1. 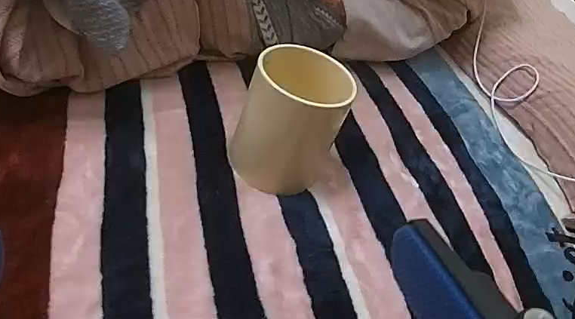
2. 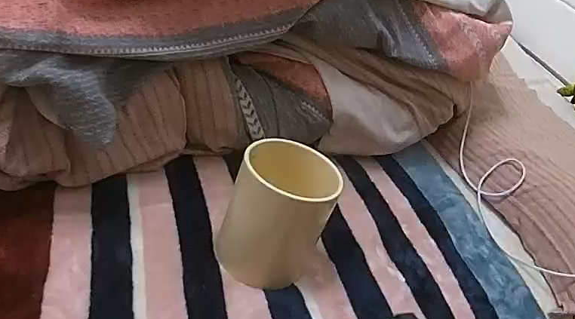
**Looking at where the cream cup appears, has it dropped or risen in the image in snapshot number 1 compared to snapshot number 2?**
Risen.

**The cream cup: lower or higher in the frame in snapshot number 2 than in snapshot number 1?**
Lower.

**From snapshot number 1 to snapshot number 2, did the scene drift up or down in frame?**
Down.

